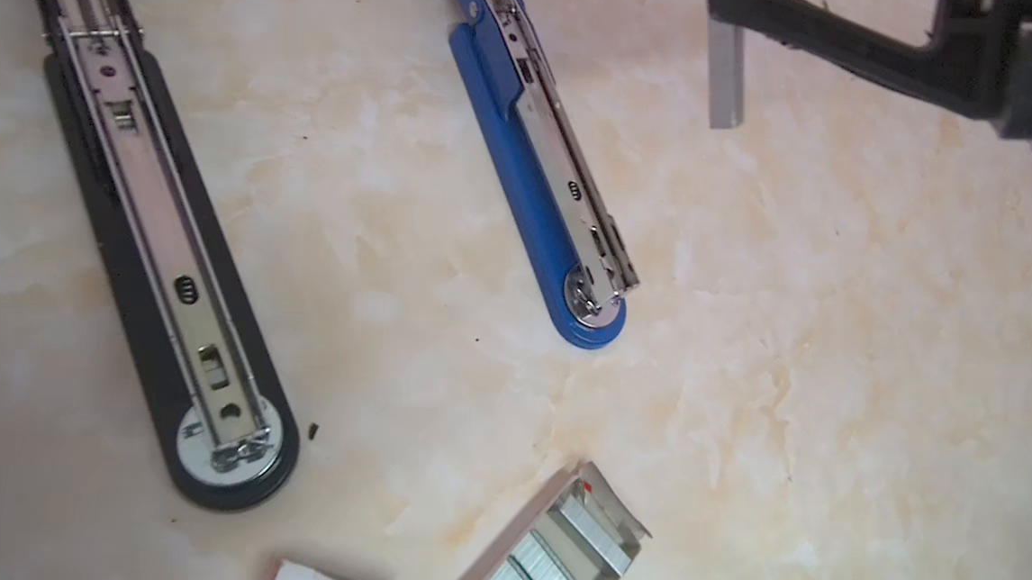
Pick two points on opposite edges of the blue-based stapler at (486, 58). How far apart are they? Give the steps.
True span ≈ 3.8 cm
Edges: (458, 69), (537, 40)
Span in pixels = sqrt((537 - 458)^2 + (69 - 40)^2) = 84 px
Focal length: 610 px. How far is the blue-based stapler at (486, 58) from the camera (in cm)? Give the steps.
Depth = focal length * true span / span in pixels = 610 * 3.8 / 84 = 27.6 cm
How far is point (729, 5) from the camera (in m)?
0.168
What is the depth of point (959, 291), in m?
0.432
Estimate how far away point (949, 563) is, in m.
0.346
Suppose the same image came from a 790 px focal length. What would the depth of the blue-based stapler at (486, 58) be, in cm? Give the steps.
Depth = focal length * true span / span in pixels = 790 * 3.8 / 84 = 35.7 cm
